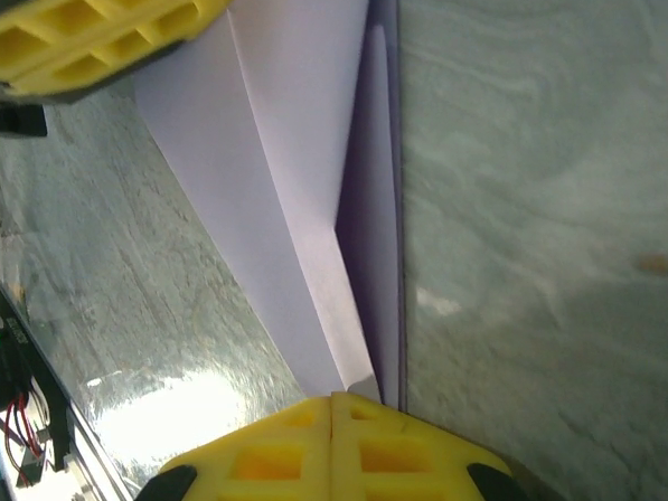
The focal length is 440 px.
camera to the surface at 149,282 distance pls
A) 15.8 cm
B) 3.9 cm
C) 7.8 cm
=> A
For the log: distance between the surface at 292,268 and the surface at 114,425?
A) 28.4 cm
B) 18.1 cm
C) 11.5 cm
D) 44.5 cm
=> B
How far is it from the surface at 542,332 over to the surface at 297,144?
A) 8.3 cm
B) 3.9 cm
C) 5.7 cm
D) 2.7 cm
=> C
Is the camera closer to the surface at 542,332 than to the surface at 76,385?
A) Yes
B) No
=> A
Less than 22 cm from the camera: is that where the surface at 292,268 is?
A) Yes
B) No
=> A
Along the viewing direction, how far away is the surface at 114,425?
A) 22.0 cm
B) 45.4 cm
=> A
